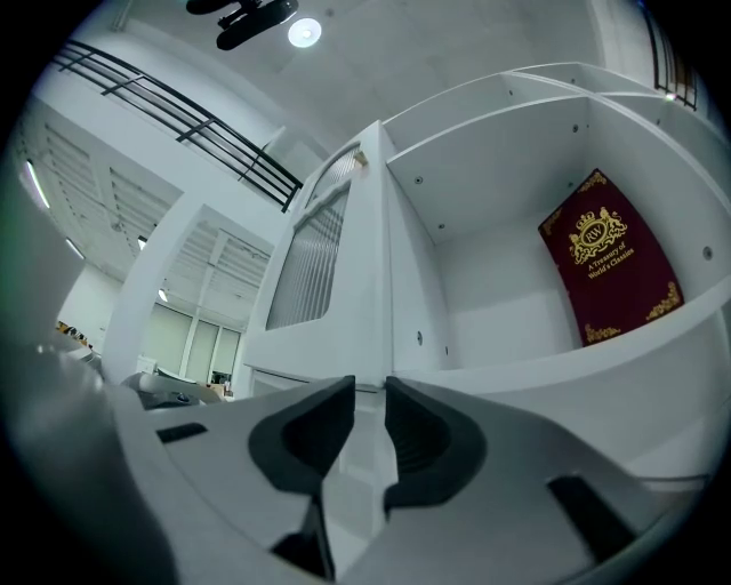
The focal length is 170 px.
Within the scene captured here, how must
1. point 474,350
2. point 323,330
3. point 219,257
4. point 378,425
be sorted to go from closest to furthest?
point 378,425
point 323,330
point 474,350
point 219,257

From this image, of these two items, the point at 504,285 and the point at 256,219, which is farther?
the point at 256,219

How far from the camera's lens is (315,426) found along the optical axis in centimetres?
6.5

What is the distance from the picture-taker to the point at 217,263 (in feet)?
6.789

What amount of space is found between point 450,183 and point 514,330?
0.298m

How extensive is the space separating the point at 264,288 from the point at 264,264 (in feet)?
7.821

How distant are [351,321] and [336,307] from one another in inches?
0.88

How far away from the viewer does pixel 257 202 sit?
1489mm

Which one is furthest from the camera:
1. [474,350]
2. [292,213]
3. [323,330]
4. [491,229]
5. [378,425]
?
[292,213]

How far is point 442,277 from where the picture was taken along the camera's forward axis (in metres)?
0.389

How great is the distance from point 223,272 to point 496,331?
3296 mm

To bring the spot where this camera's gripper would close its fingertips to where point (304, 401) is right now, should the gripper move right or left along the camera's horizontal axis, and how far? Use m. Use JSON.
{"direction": "left", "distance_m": 0.022}

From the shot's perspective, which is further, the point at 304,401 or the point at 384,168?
the point at 384,168

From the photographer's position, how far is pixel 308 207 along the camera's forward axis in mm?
350

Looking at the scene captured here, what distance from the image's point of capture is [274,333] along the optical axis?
21.3 cm

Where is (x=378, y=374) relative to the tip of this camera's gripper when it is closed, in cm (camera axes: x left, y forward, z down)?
(-1.5, 1.4, 0.8)

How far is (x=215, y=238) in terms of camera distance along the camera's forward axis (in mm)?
1629

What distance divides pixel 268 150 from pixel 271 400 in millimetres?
4412

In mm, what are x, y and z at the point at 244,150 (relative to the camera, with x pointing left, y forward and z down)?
(1647, 1624, -1891)

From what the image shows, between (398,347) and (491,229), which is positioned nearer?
(398,347)

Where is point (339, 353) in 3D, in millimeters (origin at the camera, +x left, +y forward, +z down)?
(24, 139, 52)

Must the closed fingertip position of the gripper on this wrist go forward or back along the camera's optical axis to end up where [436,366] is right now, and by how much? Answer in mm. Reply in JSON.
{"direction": "forward", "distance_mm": 104}

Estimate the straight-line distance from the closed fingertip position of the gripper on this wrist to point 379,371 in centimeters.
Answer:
2.2

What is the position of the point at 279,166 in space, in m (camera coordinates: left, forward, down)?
(1.274, 1.995, -1.797)

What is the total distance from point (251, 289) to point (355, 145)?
330.6cm

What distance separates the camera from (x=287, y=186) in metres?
2.085

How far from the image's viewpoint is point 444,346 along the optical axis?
27.2 centimetres
